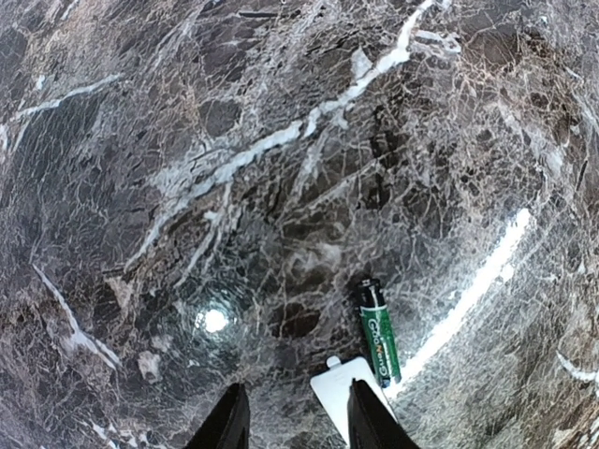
(1) Looking at this photo, what's the depth of the green wrap near <379, 332>? Use centimeters.
Solution: 10.7
(2) How far is the surface at <513, 62> from me, looking through this camera? Use centimeters.
Solution: 10.7
(3) Judge whether the surface at <461, 304> lies more than 16 centimeters away from the camera. (Y/N)
Solution: N
(4) Distance between the green wrap near <379, 332> and the surface at <465, 242> please
Use centimeters.
Solution: 4.8
(5) Report the point-to-point distance between the surface at <504, 157> and the surface at <461, 304>. Use centimeters.
Solution: 6.2
(6) How far is the surface at <465, 242> from where the picture was taken? Use centimeters.
Solution: 11.2
(7) The surface at <504, 157> — depth? Use centimeters.
Solution: 11.0
(8) Compute the depth of the surface at <434, 204> in camera coordinates. Use centimeters.
Solution: 11.3
